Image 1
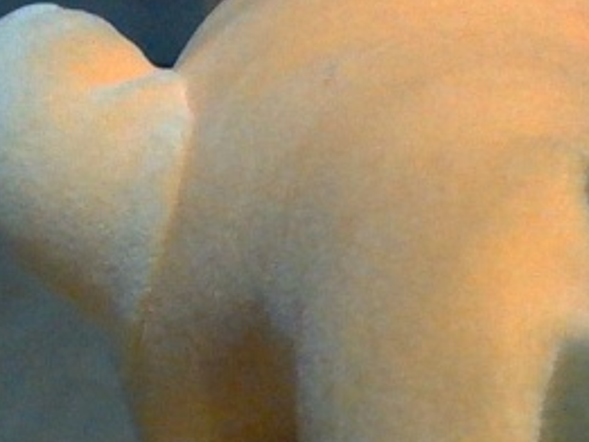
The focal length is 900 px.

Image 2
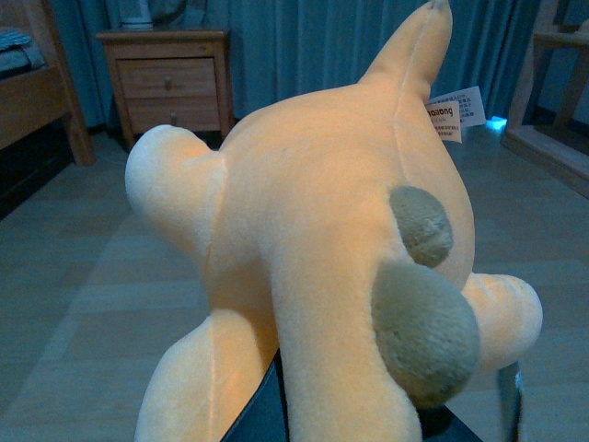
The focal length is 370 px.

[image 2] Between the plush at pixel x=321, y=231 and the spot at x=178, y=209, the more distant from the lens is the spot at x=178, y=209.
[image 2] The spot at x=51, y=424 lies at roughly 64.2 cm from the camera.
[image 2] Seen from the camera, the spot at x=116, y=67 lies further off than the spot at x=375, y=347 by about 143.4 cm.
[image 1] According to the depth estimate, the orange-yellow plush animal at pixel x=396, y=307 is 6.9 cm from the camera.
